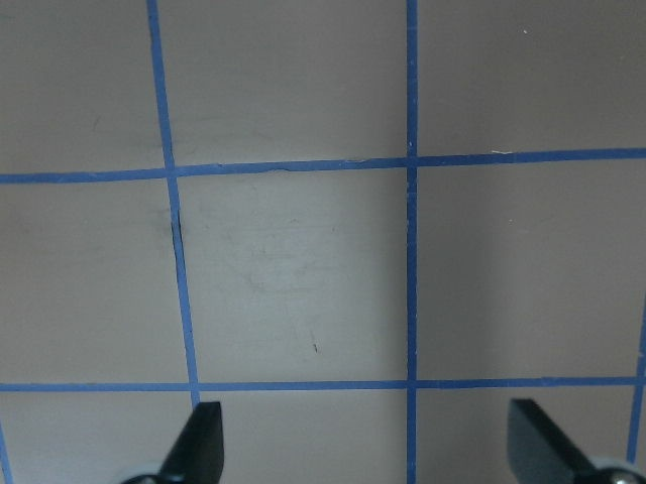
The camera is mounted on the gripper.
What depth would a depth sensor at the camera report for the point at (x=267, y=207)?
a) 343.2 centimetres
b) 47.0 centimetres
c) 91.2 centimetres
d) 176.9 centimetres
b
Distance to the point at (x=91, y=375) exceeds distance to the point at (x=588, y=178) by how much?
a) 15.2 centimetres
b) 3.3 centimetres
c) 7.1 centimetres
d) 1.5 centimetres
c
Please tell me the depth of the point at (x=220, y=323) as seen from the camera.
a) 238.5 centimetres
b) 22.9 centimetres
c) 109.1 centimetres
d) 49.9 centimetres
d
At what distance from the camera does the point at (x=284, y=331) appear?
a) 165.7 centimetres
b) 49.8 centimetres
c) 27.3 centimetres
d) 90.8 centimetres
b
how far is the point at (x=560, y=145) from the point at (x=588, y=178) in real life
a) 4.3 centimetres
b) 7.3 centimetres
a
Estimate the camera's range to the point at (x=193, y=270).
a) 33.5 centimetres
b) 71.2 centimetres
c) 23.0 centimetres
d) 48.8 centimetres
d
